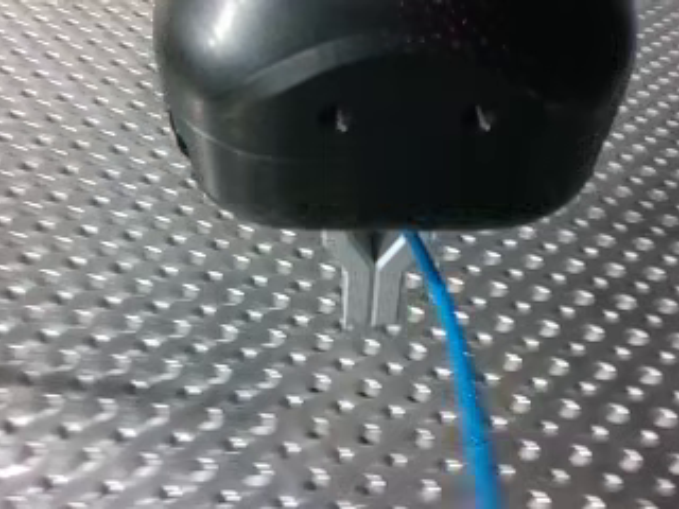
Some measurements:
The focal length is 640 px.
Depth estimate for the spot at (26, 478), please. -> 22.0 centimeters
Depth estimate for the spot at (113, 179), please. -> 32.4 centimeters
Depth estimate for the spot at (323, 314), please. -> 28.1 centimeters
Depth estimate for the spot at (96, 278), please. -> 28.2 centimeters
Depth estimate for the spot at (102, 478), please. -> 22.3 centimeters
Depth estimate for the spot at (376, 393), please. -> 25.7 centimeters
